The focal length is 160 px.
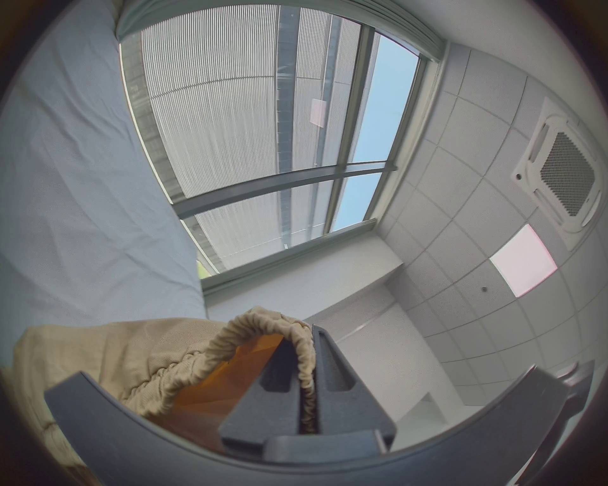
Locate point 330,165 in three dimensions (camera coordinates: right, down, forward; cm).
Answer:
(28.7, -84.0, 166.0)

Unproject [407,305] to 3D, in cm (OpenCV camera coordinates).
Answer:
(186.0, 111.4, 255.0)

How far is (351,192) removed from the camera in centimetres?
205.7

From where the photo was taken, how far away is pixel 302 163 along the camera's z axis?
149.2 centimetres

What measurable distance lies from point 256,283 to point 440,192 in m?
2.502

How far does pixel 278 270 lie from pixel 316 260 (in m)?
0.539

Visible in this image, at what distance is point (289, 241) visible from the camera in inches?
85.24

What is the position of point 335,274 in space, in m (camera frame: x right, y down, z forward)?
(0.429, 0.420, 2.199)

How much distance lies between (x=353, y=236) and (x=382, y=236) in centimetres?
57.8

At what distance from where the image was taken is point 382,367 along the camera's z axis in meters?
2.085

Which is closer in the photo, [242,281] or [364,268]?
[242,281]

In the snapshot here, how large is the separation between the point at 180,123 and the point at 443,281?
3.185 meters

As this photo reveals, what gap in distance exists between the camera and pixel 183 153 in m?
0.897

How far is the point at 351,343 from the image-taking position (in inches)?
90.36

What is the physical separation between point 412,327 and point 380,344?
2.491ft

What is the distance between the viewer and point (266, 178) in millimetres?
1400

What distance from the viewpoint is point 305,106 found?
41.60 inches

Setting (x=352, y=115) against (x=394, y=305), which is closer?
(x=352, y=115)

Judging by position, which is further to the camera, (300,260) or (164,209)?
(300,260)

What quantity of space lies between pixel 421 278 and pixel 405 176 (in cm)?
152.5

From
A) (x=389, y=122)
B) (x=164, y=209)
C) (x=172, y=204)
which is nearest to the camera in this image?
(x=164, y=209)

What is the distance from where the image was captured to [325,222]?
7.512 ft

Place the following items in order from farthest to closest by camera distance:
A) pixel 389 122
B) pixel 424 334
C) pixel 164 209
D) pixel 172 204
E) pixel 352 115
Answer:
pixel 424 334
pixel 389 122
pixel 352 115
pixel 172 204
pixel 164 209
